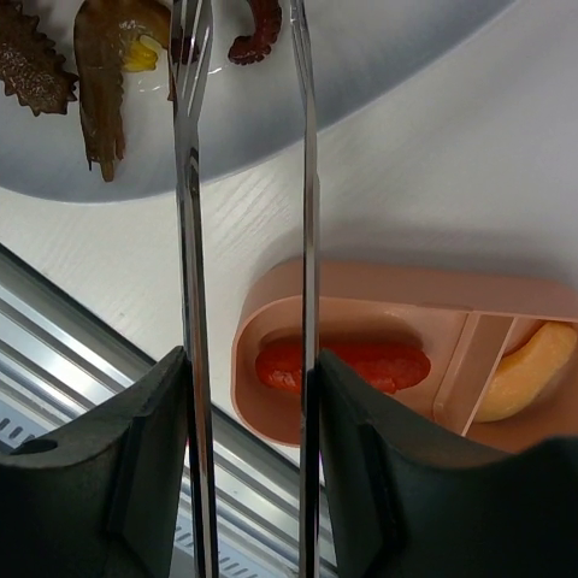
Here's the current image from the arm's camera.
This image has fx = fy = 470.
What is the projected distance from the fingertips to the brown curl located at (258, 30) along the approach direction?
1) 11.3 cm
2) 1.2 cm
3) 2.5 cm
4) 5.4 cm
1
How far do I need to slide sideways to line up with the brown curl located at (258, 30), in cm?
Right 0.3 cm.
